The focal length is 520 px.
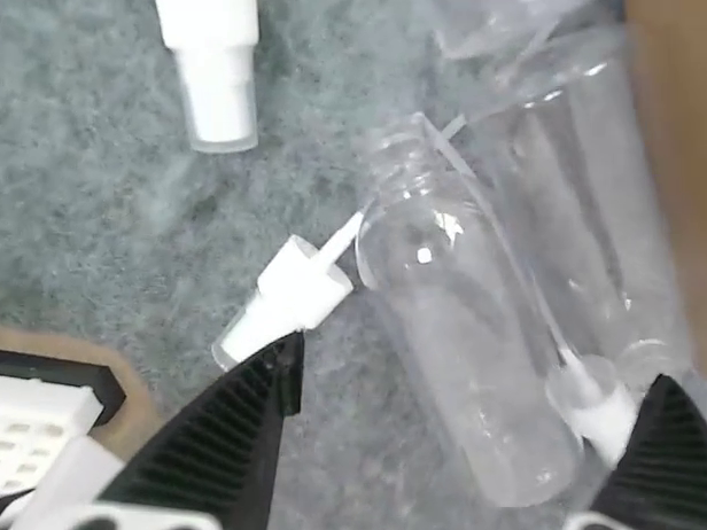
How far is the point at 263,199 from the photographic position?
0.518 ft

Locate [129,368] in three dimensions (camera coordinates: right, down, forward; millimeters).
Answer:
(-75, 35, 173)

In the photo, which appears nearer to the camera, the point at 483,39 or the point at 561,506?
the point at 483,39

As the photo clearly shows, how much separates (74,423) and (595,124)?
0.606ft

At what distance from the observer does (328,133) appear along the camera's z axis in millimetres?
153

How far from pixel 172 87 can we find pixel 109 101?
0.058ft

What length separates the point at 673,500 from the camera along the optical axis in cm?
8.0

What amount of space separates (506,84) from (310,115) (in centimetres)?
5.8

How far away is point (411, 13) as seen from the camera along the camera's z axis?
0.145m

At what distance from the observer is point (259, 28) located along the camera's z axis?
0.464 feet

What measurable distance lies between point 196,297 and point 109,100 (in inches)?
2.47

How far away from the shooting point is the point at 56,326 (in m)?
0.165

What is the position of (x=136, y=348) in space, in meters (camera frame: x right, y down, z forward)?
(-0.071, 0.027, 0.170)

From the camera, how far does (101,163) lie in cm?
14.9

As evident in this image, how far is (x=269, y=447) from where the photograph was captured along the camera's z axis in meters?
0.102

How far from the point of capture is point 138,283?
16.3 cm

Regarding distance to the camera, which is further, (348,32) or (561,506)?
(561,506)

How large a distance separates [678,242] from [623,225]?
0.022 meters

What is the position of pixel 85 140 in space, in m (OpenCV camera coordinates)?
(-0.075, -0.035, 0.146)
